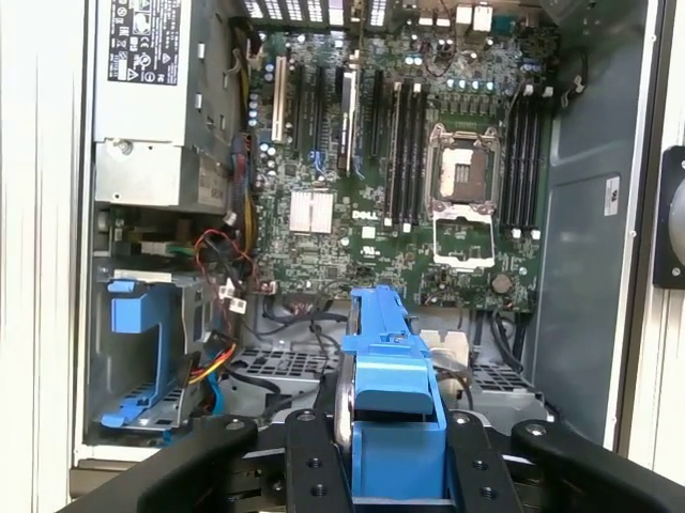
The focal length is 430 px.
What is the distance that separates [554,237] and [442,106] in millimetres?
182

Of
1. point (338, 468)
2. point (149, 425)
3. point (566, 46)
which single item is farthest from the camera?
point (566, 46)

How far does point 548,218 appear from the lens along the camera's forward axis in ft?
1.49

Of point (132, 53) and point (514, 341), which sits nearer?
point (132, 53)

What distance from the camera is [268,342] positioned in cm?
48.0

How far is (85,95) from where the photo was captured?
30.3cm

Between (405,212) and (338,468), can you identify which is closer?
(338,468)

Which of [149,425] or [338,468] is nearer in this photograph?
[338,468]

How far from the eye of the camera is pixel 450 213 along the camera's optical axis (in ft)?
1.48

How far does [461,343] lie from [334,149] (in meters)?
0.24

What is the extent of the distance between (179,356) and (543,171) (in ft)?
1.38

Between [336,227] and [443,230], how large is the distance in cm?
11.6

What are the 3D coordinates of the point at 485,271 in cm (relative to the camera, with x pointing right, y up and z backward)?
(15.8, -1.0, -46.6)

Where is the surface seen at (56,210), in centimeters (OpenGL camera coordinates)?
(-32.2, 5.9, -47.4)

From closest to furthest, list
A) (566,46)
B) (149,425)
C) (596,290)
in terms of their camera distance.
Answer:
(149,425) < (596,290) < (566,46)

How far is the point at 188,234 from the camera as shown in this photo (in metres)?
0.44

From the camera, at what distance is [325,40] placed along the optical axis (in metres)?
0.45

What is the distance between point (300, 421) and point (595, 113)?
0.41m

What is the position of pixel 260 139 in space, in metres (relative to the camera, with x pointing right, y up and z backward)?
(-0.086, 0.131, -0.449)

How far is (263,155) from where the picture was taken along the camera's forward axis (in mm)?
447

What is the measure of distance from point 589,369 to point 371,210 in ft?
0.82

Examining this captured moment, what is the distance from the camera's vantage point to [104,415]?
0.33 meters

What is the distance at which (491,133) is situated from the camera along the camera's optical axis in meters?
0.45
